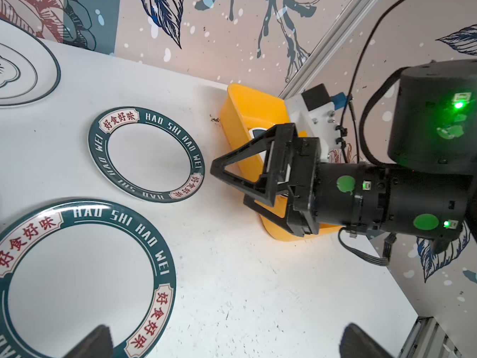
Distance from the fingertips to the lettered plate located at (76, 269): 23 cm.
